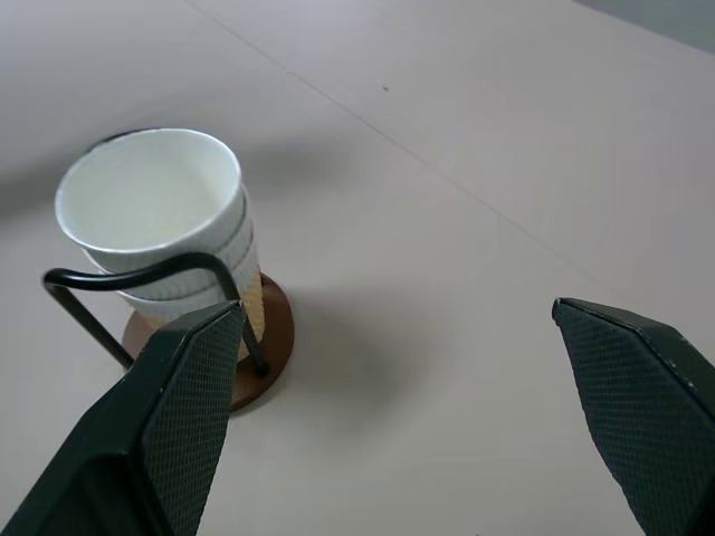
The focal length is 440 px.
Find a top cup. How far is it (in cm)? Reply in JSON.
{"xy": [152, 195], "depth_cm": 19.4}
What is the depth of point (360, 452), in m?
0.234
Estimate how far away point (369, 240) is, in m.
0.320
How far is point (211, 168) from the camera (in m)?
0.196
